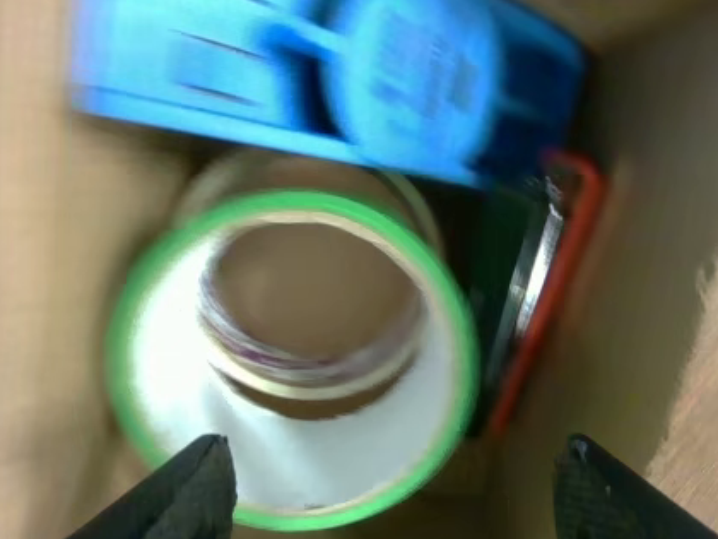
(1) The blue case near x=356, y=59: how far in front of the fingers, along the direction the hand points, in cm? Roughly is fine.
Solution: That'd be 6 centimetres.
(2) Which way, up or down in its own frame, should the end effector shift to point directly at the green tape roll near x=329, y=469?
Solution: The gripper should go down.
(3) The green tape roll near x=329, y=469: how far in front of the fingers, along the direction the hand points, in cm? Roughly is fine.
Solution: That'd be 5 centimetres.
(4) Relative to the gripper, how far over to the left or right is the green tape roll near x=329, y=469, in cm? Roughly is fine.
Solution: Something like 2 centimetres left.
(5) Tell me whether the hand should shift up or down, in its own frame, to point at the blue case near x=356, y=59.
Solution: Move up.
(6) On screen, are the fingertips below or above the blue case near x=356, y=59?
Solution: The fingertips appear below the blue case near x=356, y=59 in the picture.
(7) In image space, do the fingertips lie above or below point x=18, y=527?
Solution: In the picture, the fingertips are above point x=18, y=527.
